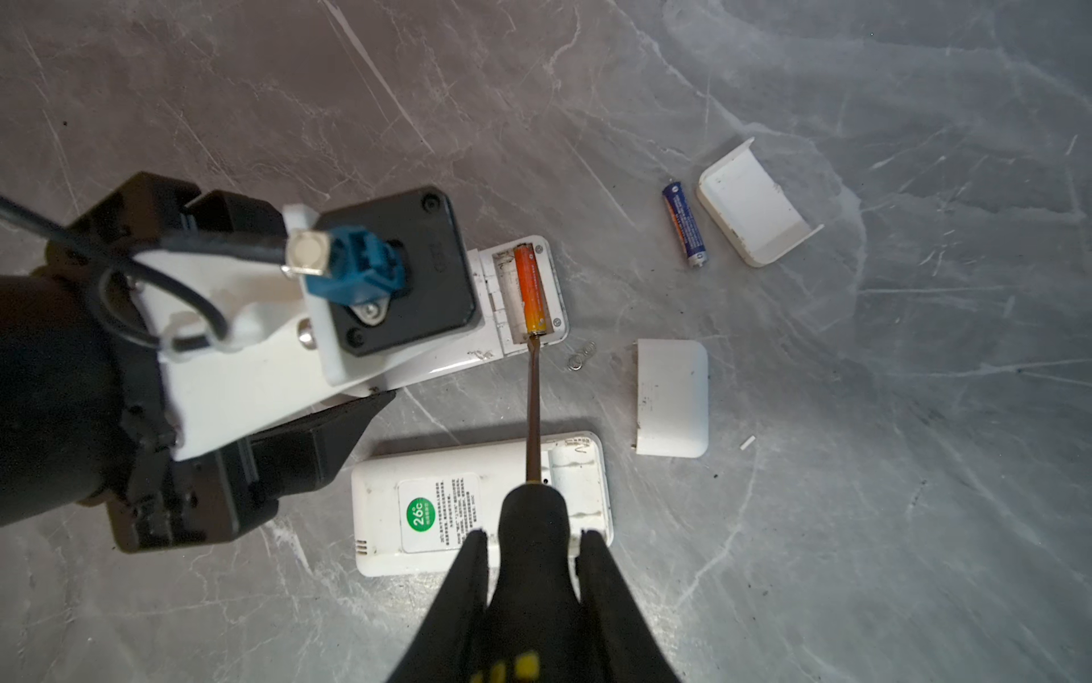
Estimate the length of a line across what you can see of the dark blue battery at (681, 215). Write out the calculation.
Physical size ≈ 4.3 cm
Opposite edges: (669, 184), (701, 265)
Apparent size = √((701 − 669)² + (265 − 184)²) = 87 px
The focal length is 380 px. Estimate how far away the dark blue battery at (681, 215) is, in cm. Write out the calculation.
Depth = focal length × physical size ÷ apparent size = 380 × 4.3 ÷ 87 = 18.8 cm
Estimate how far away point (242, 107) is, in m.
0.251
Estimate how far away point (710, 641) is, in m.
0.182
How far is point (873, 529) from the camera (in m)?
0.179
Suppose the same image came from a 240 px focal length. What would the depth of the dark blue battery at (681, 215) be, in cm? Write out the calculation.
Depth = focal length × physical size ÷ apparent size = 240 × 4.3 ÷ 87 = 11.9 cm
